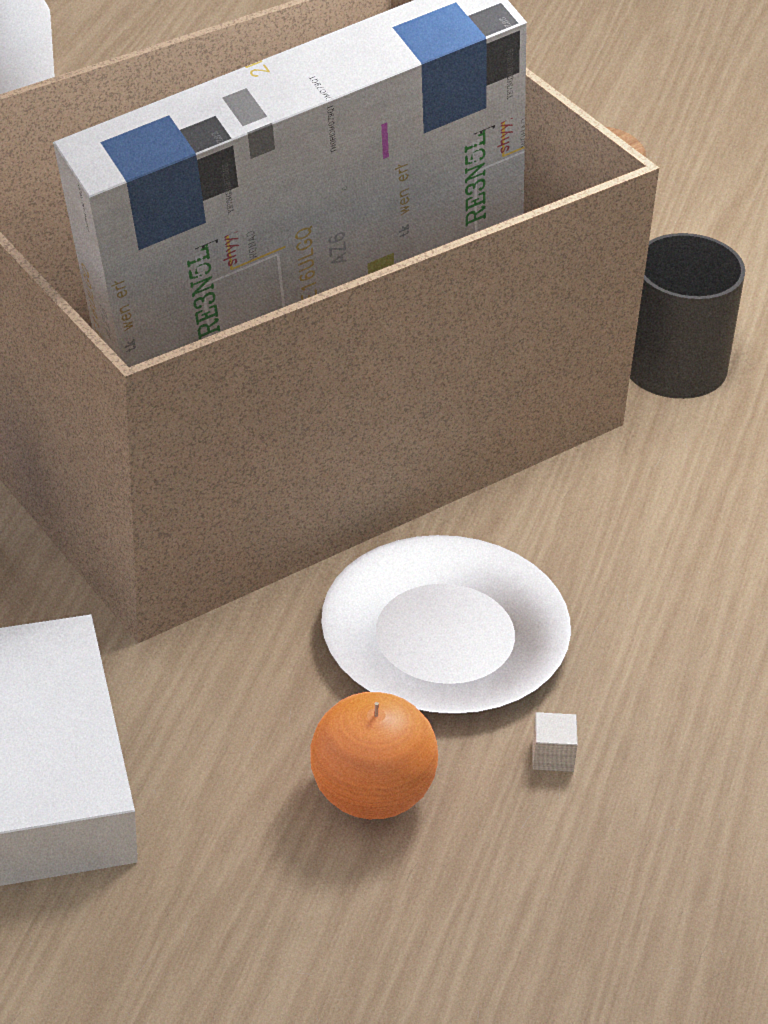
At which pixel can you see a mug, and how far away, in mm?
[685,325], 1636 mm

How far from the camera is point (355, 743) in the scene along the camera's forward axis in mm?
1338

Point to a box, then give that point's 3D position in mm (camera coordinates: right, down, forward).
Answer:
(298, 173), at (-52, -204, 1399)

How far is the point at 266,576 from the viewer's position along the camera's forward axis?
59.73 inches

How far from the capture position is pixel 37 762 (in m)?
1.341

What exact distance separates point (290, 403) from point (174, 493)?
0.298 feet

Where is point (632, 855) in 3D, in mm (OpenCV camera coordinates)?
(147, 203, 1368)

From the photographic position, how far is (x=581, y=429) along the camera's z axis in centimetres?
162.9

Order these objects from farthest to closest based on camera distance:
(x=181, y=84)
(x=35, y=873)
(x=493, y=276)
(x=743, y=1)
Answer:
(x=743, y=1) > (x=181, y=84) > (x=493, y=276) > (x=35, y=873)

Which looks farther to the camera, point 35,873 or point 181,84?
point 181,84

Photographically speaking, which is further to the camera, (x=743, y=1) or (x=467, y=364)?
(x=743, y=1)

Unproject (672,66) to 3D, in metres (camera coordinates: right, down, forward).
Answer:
(0.251, -0.387, 2.014)

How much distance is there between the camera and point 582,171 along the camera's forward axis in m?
1.571

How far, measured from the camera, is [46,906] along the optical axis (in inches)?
52.14

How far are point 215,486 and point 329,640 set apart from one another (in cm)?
12.4

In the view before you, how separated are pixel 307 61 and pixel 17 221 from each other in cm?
31.2

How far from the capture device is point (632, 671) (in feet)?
4.850

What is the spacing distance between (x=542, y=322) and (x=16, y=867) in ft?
1.638

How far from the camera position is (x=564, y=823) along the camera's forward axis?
138.4 cm
